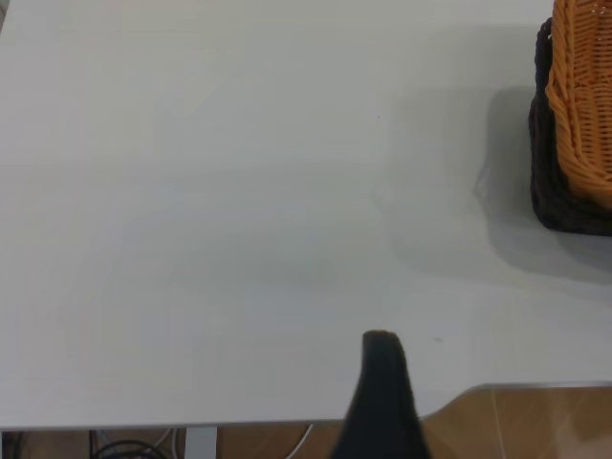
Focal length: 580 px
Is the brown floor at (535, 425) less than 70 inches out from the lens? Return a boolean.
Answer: True
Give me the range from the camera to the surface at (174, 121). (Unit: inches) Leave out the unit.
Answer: 22.6
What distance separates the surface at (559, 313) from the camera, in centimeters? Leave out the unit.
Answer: 50.2
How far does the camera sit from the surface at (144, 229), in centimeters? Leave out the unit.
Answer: 52.6
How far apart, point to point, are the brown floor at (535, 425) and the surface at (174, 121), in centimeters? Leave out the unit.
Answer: 116.4
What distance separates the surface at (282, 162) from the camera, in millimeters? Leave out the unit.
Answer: 559
